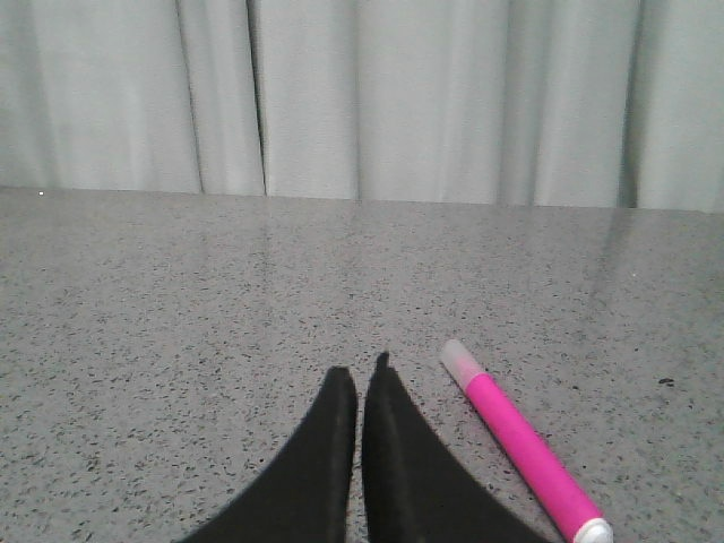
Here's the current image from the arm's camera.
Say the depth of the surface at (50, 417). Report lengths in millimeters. around 269 mm
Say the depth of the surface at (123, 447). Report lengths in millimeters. around 251 mm
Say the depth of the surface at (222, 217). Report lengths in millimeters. around 557 mm
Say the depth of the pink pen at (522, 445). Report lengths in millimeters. around 240 mm
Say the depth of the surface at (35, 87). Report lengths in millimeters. around 593 mm
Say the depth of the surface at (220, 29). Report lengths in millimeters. around 556 mm
